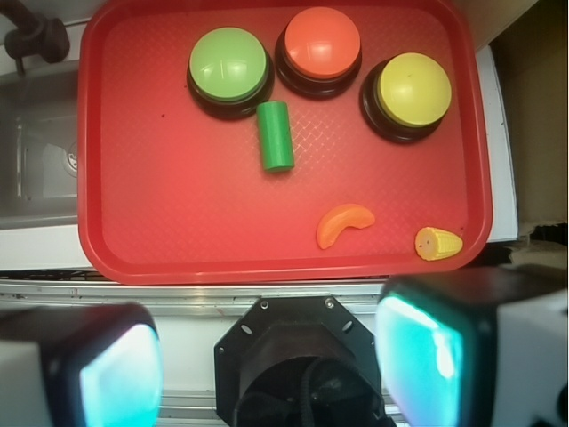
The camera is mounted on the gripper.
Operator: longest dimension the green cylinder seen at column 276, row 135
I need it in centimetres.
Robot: About 6.5 centimetres.
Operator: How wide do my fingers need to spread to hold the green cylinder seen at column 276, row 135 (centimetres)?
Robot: About 3.0 centimetres.
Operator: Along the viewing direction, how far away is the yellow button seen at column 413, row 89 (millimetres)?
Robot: About 266 millimetres.
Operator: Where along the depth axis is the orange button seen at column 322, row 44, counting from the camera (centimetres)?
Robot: About 26.5 centimetres.
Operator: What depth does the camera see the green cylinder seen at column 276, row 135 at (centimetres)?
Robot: About 27.0 centimetres.
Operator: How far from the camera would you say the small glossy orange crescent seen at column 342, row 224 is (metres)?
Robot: About 0.284 metres.
